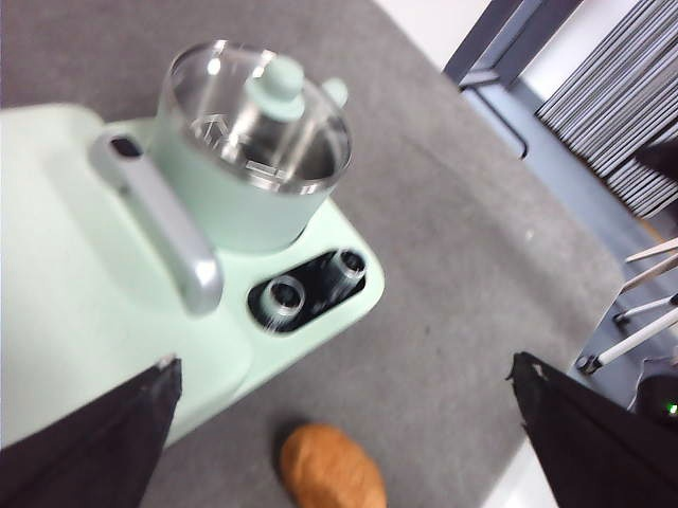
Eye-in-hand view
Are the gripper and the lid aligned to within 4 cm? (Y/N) N
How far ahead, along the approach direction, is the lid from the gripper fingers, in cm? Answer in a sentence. The approach depth from the fingertips to the lid is about 28.1 cm.
